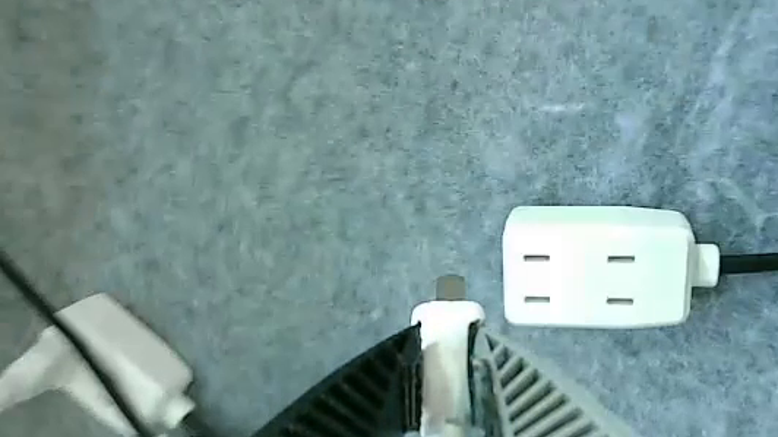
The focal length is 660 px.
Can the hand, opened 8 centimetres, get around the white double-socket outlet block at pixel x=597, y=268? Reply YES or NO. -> YES
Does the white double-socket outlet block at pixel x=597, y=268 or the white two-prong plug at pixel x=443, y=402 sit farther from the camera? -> The white double-socket outlet block, I'd say.
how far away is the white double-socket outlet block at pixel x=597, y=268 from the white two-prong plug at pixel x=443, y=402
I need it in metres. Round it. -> They're about 0.06 metres apart.
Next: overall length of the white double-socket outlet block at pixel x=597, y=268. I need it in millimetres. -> That's around 57 millimetres.
